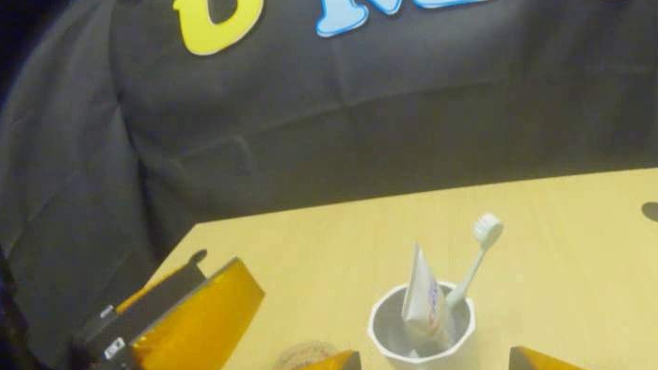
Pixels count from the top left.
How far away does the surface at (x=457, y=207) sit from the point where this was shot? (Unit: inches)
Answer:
17.5 inches.
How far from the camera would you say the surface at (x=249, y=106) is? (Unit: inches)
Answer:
25.3 inches.
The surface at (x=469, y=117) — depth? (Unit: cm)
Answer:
47.8 centimetres.
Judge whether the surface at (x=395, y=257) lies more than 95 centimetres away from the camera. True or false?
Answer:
False.
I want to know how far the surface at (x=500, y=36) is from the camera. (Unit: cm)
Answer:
39.1 centimetres.
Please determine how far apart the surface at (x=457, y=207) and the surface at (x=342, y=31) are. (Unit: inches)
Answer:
16.6 inches.
